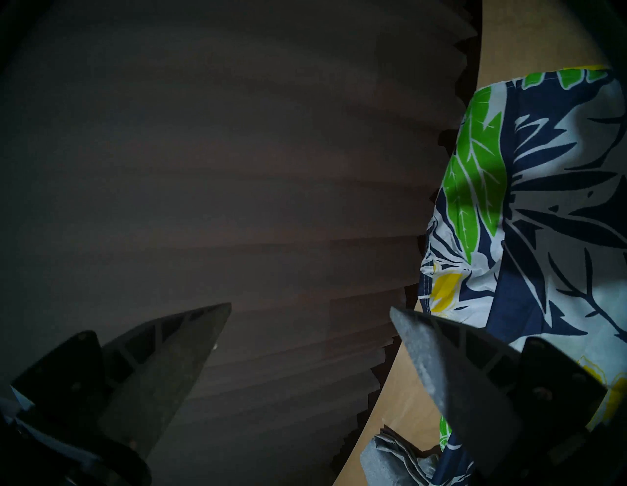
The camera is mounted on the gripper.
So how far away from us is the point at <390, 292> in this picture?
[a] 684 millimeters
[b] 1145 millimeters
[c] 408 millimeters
b
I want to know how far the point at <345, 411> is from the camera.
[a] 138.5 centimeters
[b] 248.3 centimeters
a
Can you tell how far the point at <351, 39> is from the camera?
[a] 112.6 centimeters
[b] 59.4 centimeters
b
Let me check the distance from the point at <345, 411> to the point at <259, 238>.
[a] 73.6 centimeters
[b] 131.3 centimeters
b
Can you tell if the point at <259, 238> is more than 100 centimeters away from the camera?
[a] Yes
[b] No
b
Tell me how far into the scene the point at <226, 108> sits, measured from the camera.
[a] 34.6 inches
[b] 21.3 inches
b
